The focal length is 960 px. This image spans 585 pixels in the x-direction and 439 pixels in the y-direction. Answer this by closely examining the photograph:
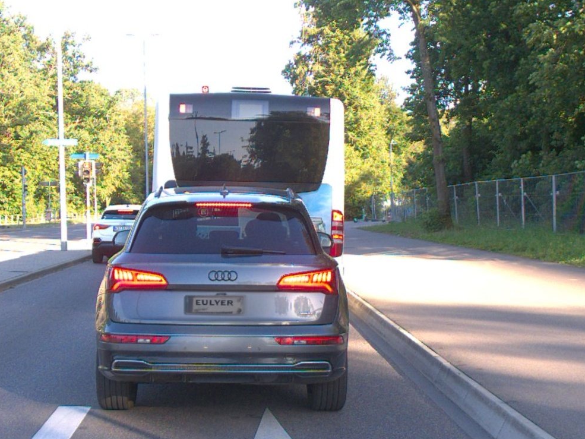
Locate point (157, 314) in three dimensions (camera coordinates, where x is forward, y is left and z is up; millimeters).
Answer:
(6448, 916, -611)

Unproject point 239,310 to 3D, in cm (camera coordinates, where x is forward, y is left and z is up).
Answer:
(655, 36, -59)

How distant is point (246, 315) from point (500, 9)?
114 ft

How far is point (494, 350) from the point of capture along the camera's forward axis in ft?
29.9

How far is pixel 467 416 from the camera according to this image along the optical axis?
284 inches

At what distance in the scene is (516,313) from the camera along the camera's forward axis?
11.9 meters

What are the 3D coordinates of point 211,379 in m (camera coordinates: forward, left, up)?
(6.60, 0.56, -1.05)

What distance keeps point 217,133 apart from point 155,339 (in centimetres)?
608

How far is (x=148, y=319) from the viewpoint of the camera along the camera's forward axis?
6.55 m

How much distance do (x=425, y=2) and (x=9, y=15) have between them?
116 ft

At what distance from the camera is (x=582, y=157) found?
33.4 m

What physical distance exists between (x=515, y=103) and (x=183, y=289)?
3143cm

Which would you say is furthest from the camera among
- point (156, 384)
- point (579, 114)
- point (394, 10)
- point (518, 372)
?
point (394, 10)

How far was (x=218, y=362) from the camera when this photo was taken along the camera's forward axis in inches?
253

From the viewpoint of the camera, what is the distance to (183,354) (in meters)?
6.42

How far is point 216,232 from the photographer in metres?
6.70

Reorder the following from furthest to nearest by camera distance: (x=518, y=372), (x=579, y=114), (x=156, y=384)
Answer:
1. (x=579, y=114)
2. (x=518, y=372)
3. (x=156, y=384)

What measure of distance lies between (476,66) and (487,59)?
57.3 inches

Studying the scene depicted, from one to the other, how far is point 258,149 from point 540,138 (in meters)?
28.2

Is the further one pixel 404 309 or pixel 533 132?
pixel 533 132

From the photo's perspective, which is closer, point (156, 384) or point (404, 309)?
point (156, 384)

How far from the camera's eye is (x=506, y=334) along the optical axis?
1010cm

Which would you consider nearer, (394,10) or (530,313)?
(530,313)
